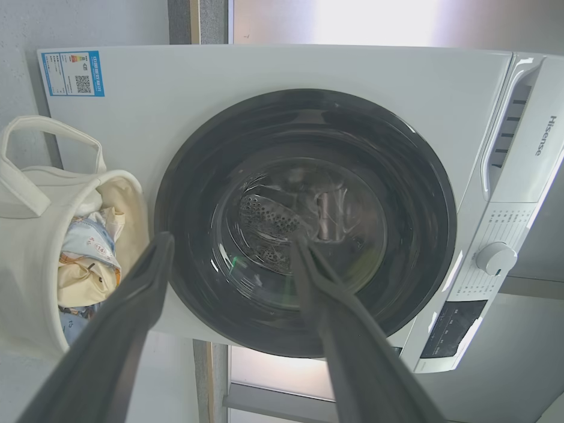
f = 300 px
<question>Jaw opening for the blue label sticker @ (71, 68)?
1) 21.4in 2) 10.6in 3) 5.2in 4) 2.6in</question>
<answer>4) 2.6in</answer>
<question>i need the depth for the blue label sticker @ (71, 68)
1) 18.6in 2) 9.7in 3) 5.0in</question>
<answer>1) 18.6in</answer>
